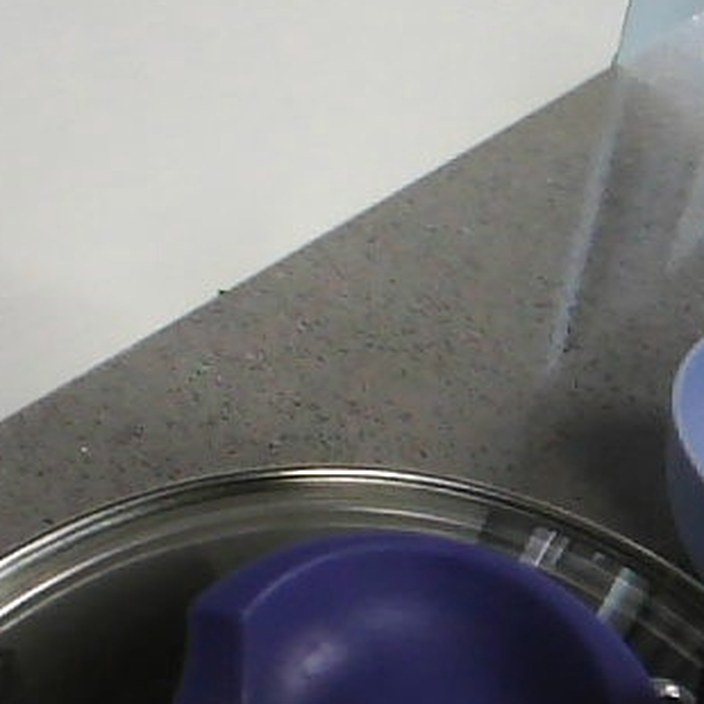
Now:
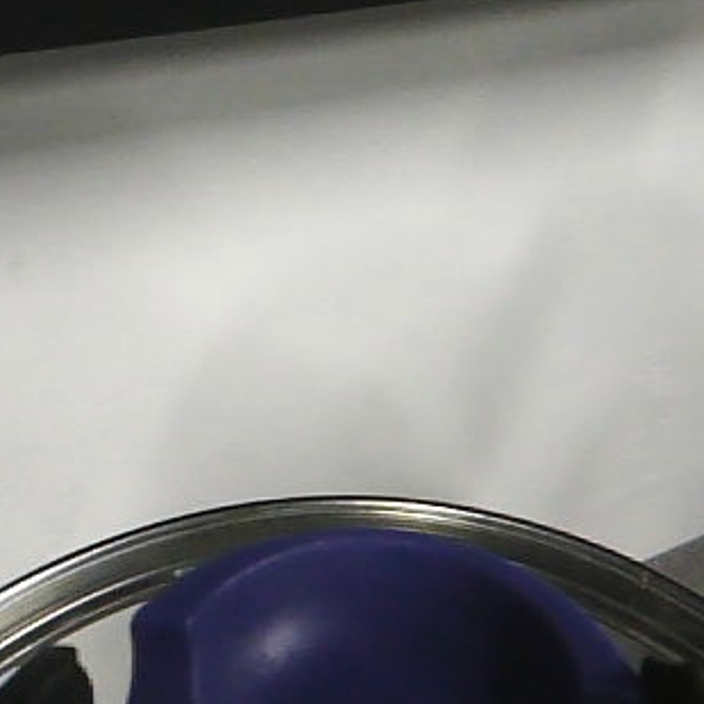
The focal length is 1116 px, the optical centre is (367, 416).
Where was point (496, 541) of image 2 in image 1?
moved
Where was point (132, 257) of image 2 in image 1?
out of view
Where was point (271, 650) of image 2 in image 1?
moved
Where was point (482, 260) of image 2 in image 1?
out of view
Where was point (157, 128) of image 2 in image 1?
out of view
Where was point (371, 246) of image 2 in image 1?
out of view
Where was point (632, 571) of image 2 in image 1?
moved
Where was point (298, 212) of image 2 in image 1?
out of view
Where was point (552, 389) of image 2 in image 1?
out of view
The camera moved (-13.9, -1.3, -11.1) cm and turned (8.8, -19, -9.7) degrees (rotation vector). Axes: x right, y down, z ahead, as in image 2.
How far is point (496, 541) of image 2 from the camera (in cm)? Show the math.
Same point in image 1: it moved, so can't triangulate
Depth by eye ≈ 21.5 cm
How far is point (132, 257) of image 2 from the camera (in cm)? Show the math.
Same point in image 1: out of view, so can't triangulate
Depth by eye ≈ 31.8 cm
